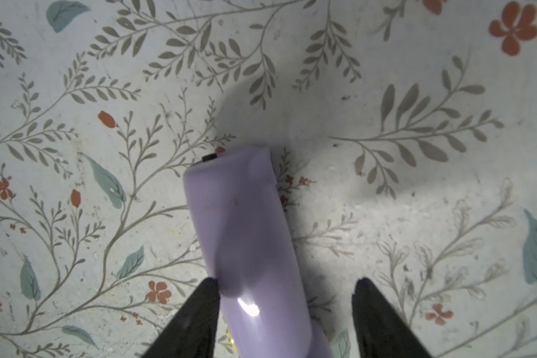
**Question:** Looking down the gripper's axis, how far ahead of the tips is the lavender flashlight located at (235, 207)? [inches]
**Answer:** 0.6 inches

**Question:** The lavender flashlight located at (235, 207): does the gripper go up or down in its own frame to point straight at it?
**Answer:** Up

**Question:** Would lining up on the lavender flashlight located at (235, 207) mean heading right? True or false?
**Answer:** False

